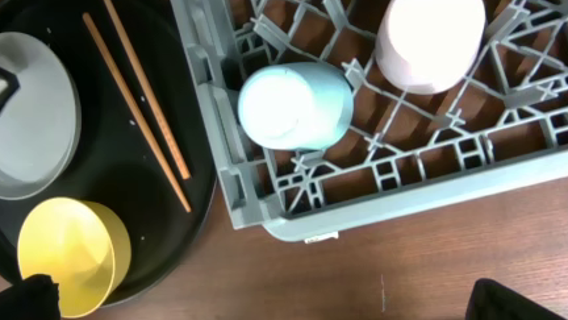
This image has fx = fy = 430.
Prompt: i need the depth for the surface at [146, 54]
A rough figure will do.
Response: approximately 43 centimetres

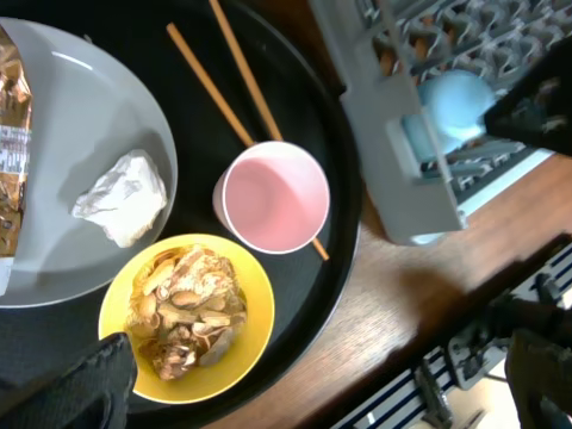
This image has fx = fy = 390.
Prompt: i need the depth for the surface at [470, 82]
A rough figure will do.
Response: approximately 32 centimetres

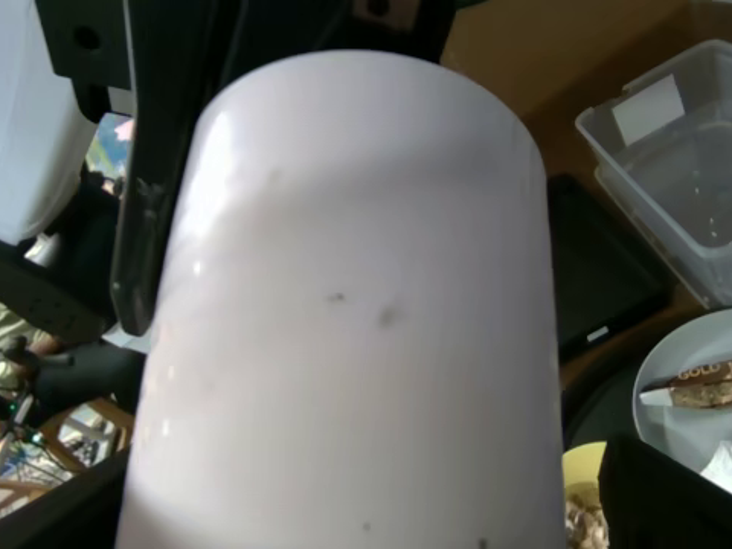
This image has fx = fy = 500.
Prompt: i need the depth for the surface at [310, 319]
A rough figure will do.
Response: approximately 6 centimetres

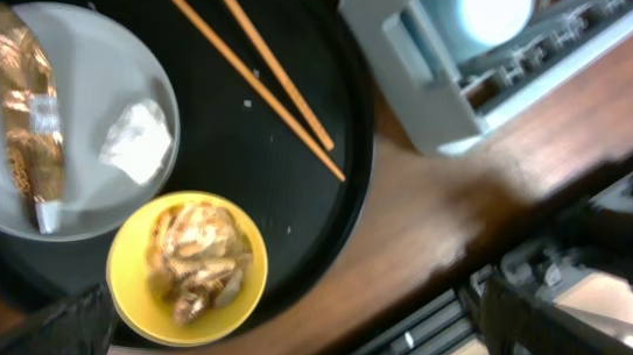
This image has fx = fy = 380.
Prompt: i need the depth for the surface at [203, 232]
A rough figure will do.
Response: approximately 32 centimetres

